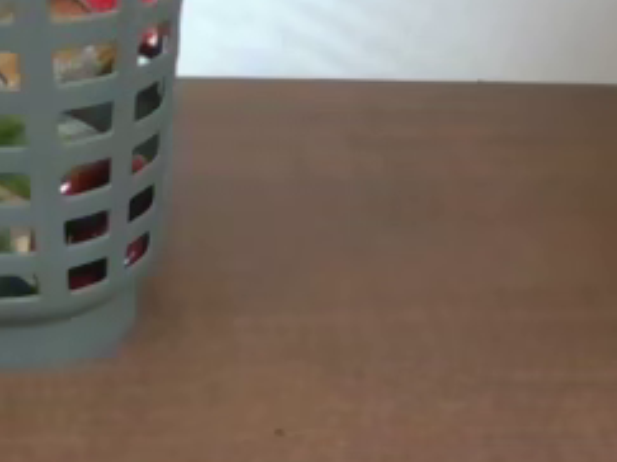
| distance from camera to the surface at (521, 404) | 35 cm |
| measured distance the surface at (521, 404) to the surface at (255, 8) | 36 cm |
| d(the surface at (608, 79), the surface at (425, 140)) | 20 cm |
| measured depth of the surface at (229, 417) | 34 cm |
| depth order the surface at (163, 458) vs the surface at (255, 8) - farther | the surface at (255, 8) |
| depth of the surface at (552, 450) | 33 cm |
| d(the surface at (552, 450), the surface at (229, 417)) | 13 cm |
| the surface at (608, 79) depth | 65 cm |
